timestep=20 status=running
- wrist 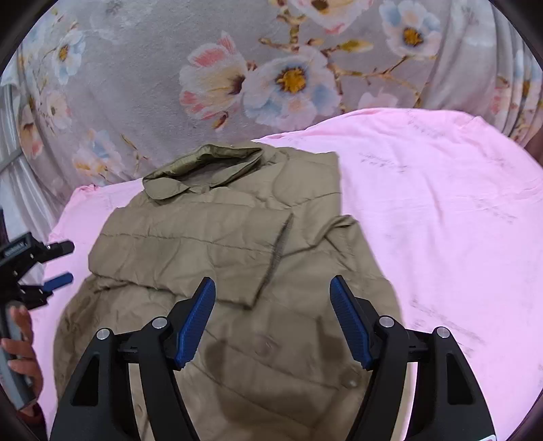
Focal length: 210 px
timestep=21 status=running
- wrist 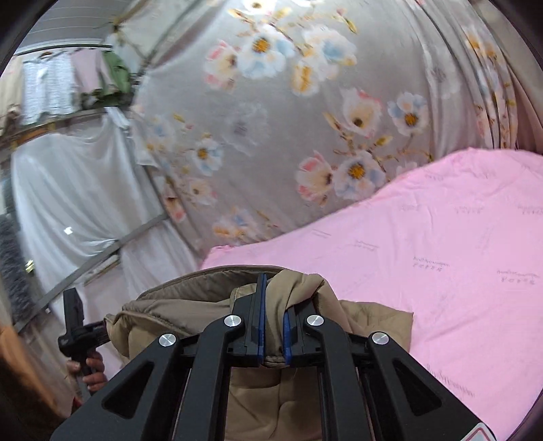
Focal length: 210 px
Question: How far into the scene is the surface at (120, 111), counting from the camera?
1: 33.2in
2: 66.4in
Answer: 1

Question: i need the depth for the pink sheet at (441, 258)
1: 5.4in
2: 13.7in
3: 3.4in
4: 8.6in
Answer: 2

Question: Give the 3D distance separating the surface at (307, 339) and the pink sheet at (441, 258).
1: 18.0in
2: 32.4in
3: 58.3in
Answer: 1

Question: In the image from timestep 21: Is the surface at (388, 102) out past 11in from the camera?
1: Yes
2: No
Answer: 1

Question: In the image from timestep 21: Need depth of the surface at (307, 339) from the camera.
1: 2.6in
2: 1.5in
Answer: 1

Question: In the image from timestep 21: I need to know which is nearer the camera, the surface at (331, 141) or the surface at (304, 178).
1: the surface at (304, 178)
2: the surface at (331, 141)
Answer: 2

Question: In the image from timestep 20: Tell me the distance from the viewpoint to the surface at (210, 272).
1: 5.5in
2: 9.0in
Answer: 2

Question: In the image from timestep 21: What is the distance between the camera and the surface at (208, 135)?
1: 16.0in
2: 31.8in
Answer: 2

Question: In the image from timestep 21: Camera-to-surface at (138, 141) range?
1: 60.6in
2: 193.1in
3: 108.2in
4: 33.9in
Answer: 4

